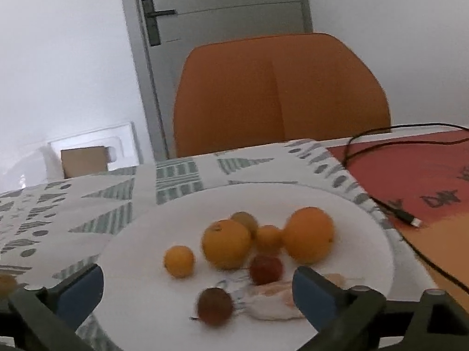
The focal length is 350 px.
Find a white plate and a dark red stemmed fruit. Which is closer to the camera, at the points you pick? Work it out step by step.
White plate: pixel (349, 208), depth ≈ 24.6 cm
Dark red stemmed fruit: pixel (214, 306), depth ≈ 20.9 cm
Compare the depths: 20.9 < 24.6
Closer: dark red stemmed fruit
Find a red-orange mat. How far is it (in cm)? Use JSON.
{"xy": [466, 181], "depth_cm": 31.8}
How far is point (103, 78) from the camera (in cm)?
157.4
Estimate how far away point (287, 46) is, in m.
0.72
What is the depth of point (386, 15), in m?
0.89
